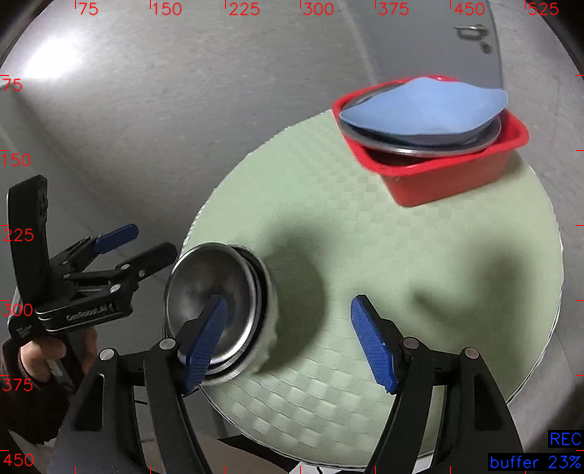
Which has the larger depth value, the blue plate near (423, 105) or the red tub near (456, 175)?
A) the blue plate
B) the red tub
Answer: A
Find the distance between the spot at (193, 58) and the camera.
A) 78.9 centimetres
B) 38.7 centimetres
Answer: A
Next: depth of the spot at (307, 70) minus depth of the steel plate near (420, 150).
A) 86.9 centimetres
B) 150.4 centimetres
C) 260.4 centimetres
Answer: A
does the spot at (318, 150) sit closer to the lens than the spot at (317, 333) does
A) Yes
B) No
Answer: B
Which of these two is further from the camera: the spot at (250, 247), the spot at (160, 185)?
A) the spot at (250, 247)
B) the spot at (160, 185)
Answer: B
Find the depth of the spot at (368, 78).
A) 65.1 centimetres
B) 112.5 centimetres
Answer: B
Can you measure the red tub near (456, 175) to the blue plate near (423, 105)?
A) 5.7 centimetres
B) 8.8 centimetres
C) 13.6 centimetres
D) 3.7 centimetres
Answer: C
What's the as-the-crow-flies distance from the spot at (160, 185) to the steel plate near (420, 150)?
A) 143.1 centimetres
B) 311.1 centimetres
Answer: A
